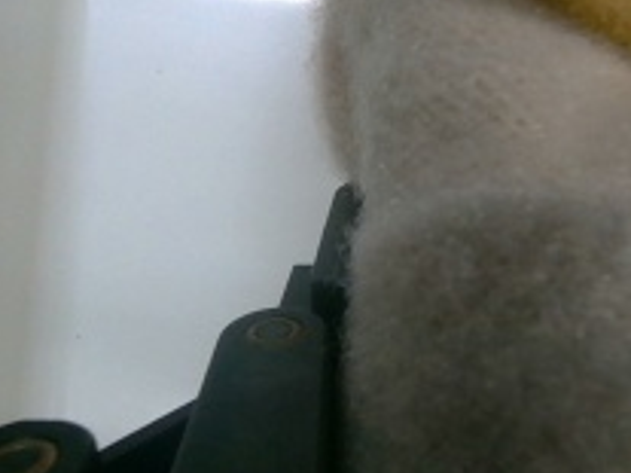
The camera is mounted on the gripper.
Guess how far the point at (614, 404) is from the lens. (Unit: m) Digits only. 0.057
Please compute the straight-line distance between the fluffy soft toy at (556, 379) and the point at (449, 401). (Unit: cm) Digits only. 1.0
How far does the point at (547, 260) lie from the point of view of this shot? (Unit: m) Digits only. 0.062
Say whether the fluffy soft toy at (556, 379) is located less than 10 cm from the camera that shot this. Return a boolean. True
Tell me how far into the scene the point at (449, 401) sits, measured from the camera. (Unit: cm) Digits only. 6.2
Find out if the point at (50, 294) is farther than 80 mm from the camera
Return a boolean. True
